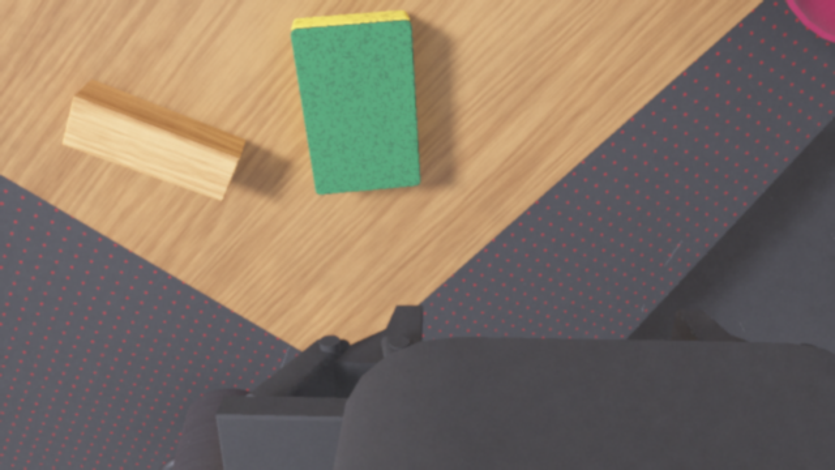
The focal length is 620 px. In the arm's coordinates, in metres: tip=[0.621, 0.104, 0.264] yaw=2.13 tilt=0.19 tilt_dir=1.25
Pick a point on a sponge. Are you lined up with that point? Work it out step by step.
Sponge: pixel (358, 101)
Going straight down, the gripper lands at: (422, 30)
Error right in the image ≈ -0.043 m
Error up in the image ≈ -0.035 m
Image right, in the arm's axes = (cos(yaw), sin(yaw)) = (cos(2.13), sin(2.13)) = (-0.531, 0.848)
Image up, in the arm's axes = (-sin(yaw), cos(yaw)) = (-0.848, -0.531)
Move = error right × image right + error up × image up = -0.043 × (-0.531, 0.848) + (-0.035) × (-0.848, -0.531) = (0.053, -0.018) m
Goal = tip + move = (0.621, 0.104) + (0.053, -0.018) = (0.674, 0.086) m
Length of the move = √(0.053² + (-0.018)²) = 0.056 m
Lined up (within 0.02 m)? 0.056 ≥ 0.02, so no
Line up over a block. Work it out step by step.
Block: pixel (151, 140)
Going straight down, the gripper lands at: (422, 30)
Error right in the image ≈ -0.171 m
Error up in the image ≈ -0.056 m
Image right, in the arm's axes = (cos(yaw), sin(yaw)) = (cos(2.13), sin(2.13)) = (-0.531, 0.848)
Image up, in the arm's axes = (-sin(yaw), cos(yaw)) = (-0.848, -0.531)
Move = error right × image right + error up × image up = -0.171 × (-0.531, 0.848) + (-0.056) × (-0.848, -0.531) = (0.138, -0.115) m
Goal = tip + move = (0.621, 0.104) + (0.138, -0.115) = (0.759, -0.011) m
Length of the move = √(0.138² + (-0.115)²) = 0.180 m
Lined up already (within 0.02 m)? 0.180 ≥ 0.02, so no
